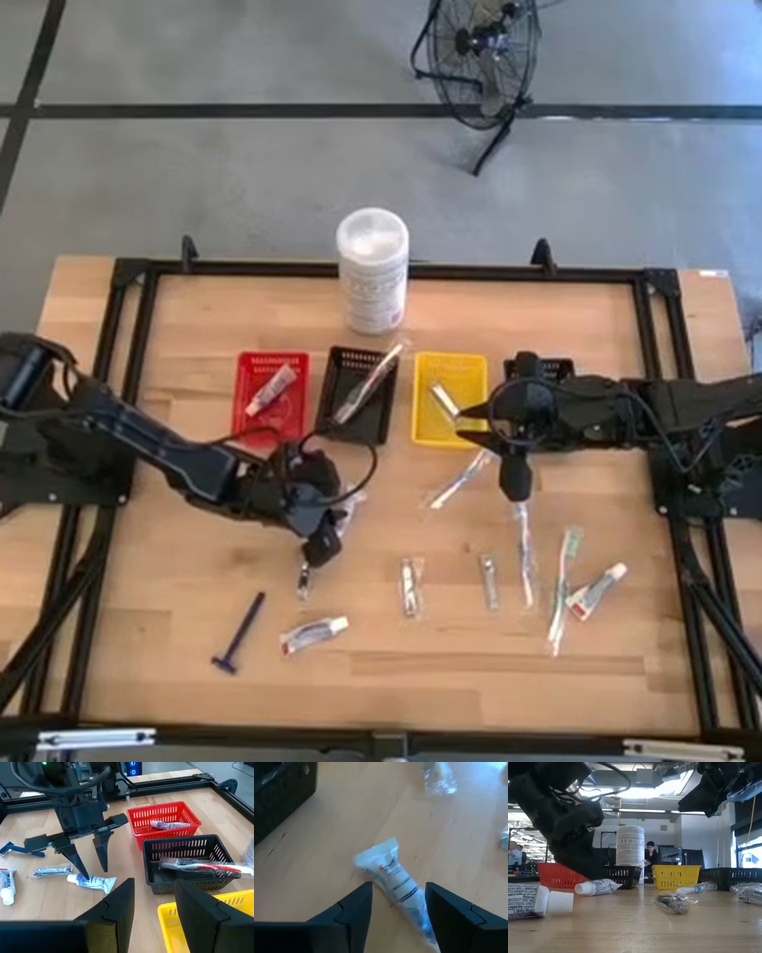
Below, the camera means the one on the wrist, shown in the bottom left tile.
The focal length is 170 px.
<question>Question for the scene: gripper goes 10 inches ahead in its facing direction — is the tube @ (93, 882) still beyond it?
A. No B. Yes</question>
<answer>A. No</answer>
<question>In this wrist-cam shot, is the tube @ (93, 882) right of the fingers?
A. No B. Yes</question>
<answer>A. No</answer>
